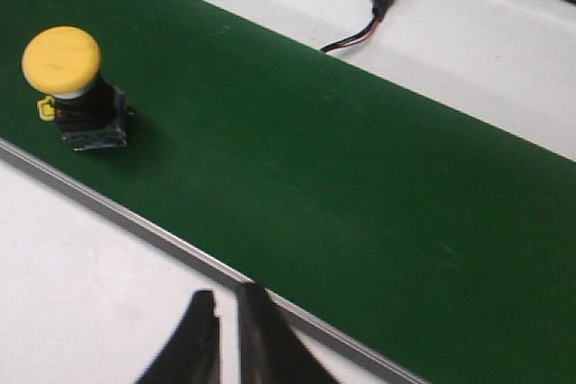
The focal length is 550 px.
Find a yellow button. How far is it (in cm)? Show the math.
Position in the image: (62, 59)
Opposite edges: (23, 66), (101, 53)
Apparent span = √((101 − 23)² + (66 − 53)²) = 79 px
Real span ≈ 3.7 cm
Depth = focal length × real span / apparent span = 550 × 3.7 / 79 = 25.8 cm
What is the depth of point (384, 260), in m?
0.296
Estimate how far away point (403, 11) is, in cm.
43.4
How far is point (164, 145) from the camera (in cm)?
32.8
